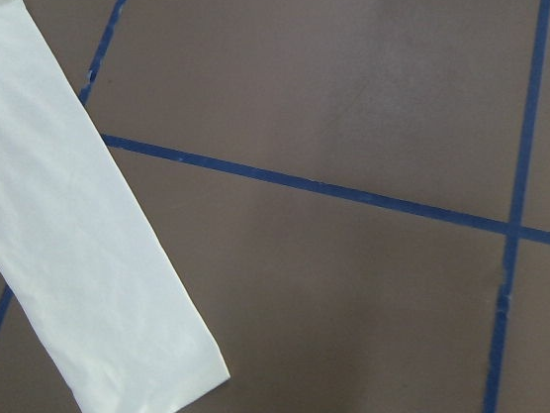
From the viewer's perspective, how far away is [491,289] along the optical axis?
0.360 m

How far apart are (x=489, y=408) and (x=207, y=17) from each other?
0.420m

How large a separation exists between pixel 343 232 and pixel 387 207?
43mm

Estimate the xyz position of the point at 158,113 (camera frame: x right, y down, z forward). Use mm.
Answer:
(-108, -87, 429)

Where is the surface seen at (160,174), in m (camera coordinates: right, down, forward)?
(-0.103, -0.029, 0.415)

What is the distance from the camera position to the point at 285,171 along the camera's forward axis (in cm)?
40.2

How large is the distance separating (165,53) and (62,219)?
0.182 metres

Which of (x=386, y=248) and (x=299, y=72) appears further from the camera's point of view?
(x=299, y=72)

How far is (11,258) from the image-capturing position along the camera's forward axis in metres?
0.414

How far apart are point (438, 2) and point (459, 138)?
0.447 feet

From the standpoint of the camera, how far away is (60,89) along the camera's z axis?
0.447 m

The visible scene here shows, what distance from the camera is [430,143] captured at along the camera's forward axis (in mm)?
392

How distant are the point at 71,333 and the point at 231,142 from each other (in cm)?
21.2

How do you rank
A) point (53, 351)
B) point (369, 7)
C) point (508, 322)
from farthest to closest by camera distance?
point (369, 7) > point (53, 351) > point (508, 322)

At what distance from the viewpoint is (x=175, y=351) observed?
1.241 ft

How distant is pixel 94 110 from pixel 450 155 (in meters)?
0.329

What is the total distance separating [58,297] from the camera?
400mm

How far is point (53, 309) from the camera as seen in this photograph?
398 millimetres

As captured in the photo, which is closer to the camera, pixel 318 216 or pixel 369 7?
pixel 318 216

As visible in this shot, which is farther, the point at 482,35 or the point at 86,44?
the point at 86,44

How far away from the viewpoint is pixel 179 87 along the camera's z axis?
43.3 cm

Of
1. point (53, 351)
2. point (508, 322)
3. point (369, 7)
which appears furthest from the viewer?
point (369, 7)

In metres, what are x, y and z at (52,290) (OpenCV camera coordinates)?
(-0.191, 0.072, 0.402)
